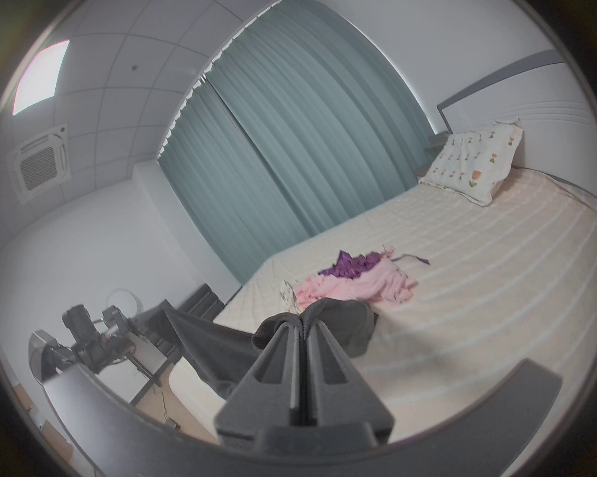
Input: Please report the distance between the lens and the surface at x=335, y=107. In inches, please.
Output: About 46.9in.
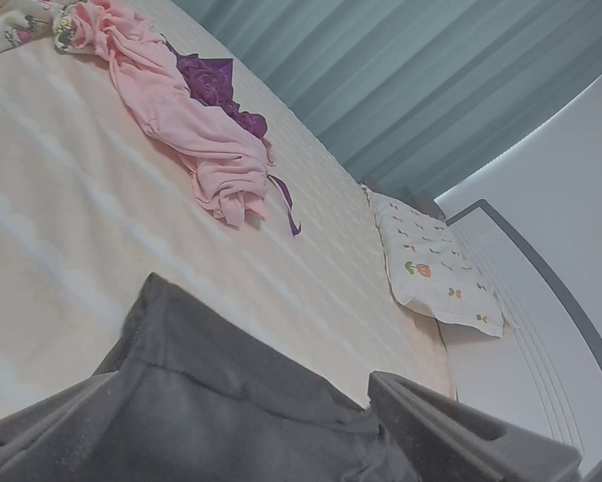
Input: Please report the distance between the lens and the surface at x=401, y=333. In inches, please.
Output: About 24.0in.
